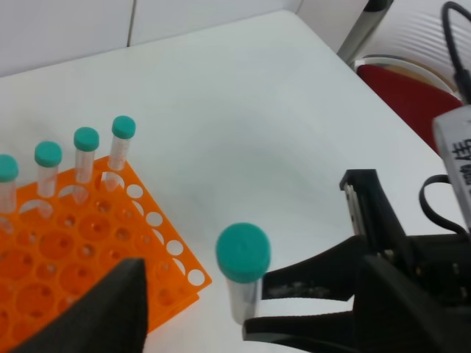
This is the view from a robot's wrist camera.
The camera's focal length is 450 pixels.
**Question:** Not the length, the width: how wide is the cap near 123,129 (cm)?
**Answer:** Roughly 1.9 cm.

**Question:** If you measured from the camera, would the test tube near 243,246 or the cap near 123,129 be closer?
**Answer:** The test tube.

